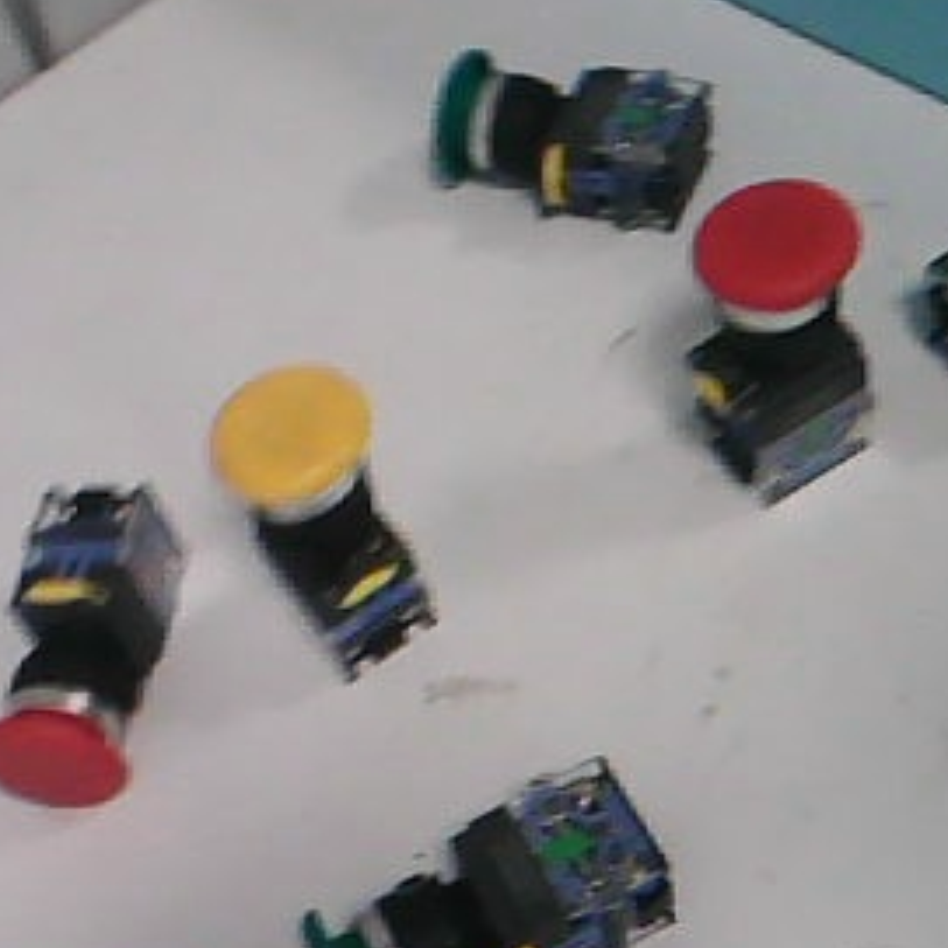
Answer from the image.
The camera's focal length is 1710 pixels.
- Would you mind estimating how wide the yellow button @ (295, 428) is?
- 3.8 centimeters
